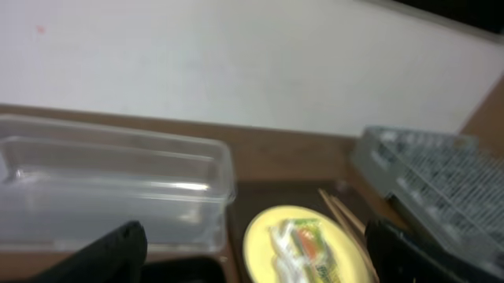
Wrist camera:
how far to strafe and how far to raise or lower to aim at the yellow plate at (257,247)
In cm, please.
0.6 to the right; 23.5 down
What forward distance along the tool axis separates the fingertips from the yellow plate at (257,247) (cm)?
20.0
